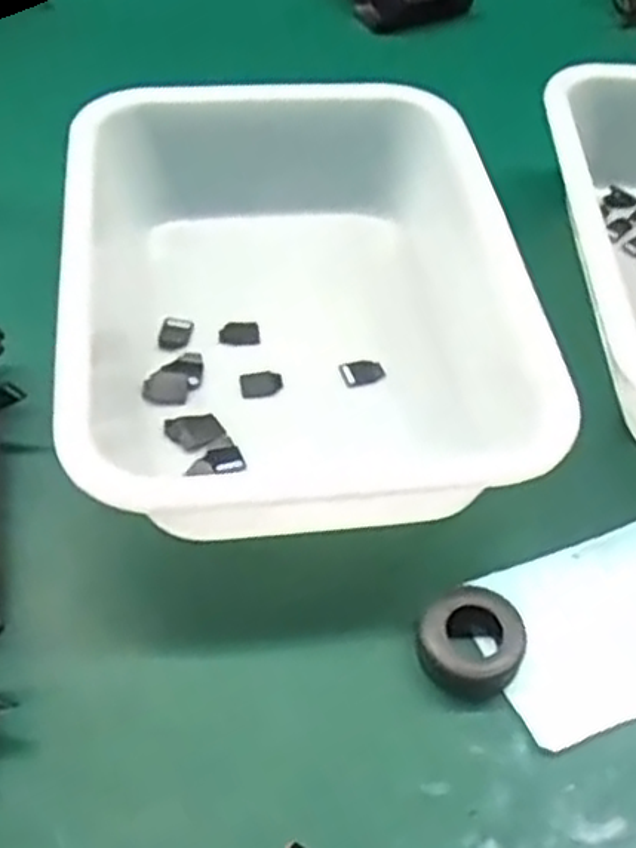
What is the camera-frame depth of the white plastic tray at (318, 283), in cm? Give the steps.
Edges: (54, 383), (575, 386)
True size across the line of sight ≈ 22.8 cm
Size in pixels = √((575 - 54)² + (386 - 383)²) = 521 px
Focal length ≈ 950 px
Distance from the camera = focal length × true size / size in pixels = 950 × 22.8 / 521 = 41.6 cm
